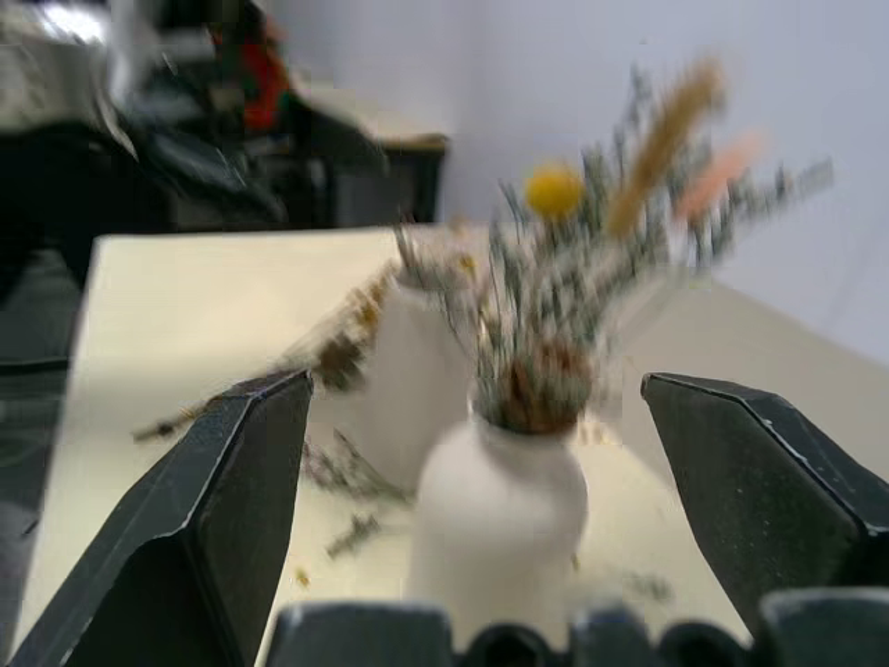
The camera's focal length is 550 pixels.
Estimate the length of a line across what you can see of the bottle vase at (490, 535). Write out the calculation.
Real size ≈ 7.2 cm
Endpoints: (414, 521), (575, 552)
Apparent size = √((575 - 414)² + (552 - 521)²) = 164 px
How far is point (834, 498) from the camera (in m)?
0.06
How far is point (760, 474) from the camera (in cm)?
7.2
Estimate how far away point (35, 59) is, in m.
0.27
